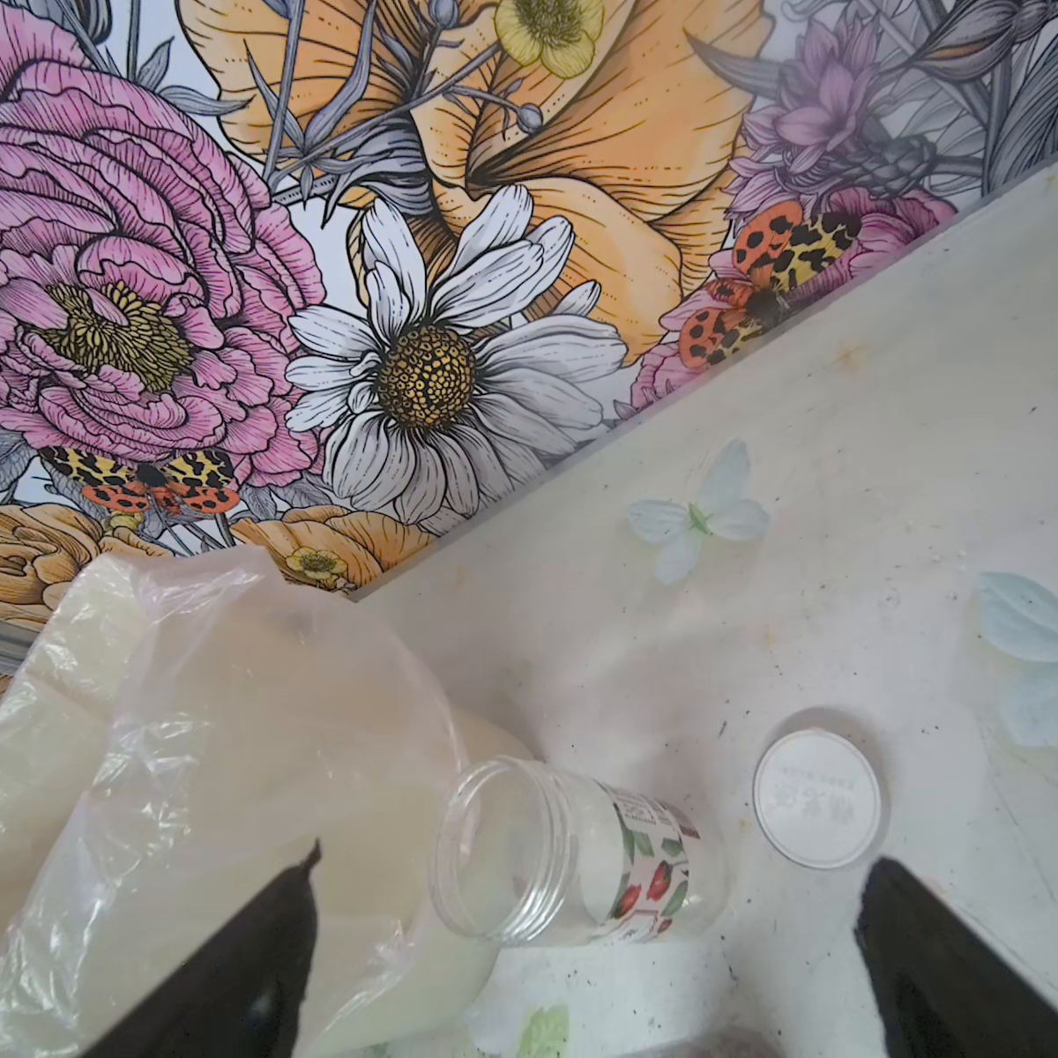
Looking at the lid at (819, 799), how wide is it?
about 0.065 meters

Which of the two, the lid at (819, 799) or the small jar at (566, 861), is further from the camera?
the lid

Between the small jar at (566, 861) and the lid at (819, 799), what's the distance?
about 0.154 meters

